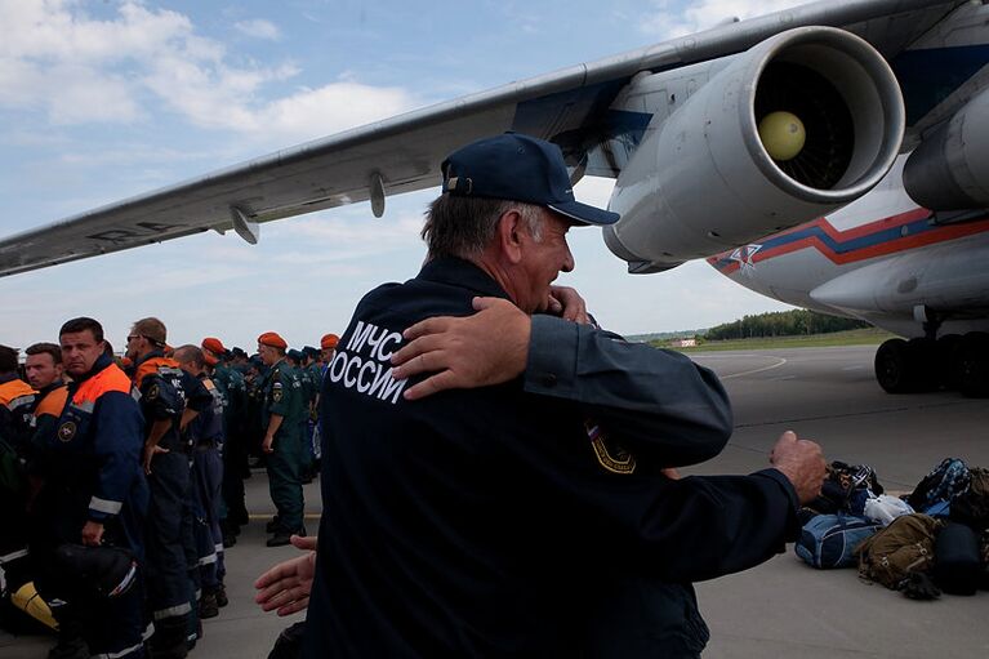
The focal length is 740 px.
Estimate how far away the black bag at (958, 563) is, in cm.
350.4
